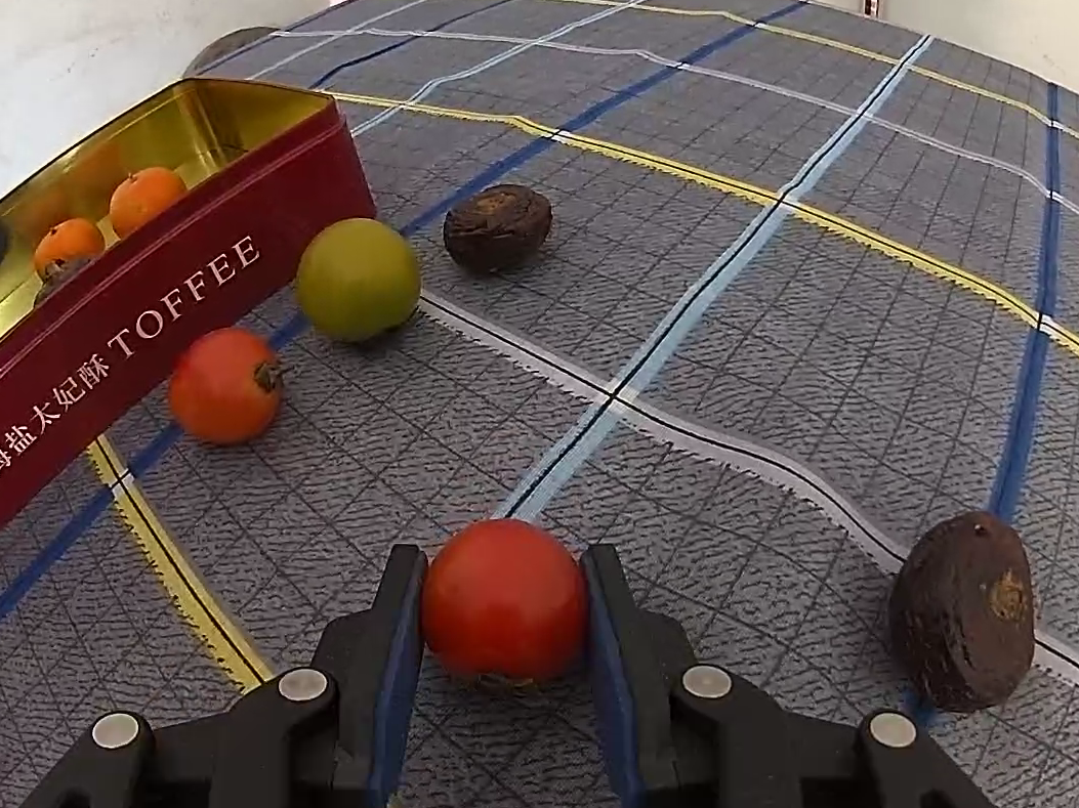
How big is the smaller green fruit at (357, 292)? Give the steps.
Real size ≈ 3.5 cm
Endpoints: (357, 218), (357, 341)
Size in the image = 341 - 218 = 123 px
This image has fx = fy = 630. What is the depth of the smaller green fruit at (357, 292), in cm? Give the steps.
Distance = focal length × real size / size in the image = 630 × 3.5 / 123 = 17.9 cm
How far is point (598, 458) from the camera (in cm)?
14.8
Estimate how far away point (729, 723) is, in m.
0.066
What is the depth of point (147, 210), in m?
0.240
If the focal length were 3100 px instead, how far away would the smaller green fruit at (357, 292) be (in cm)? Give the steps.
Distance = focal length × real size / size in the image = 3100 × 3.5 / 123 = 88.2 cm
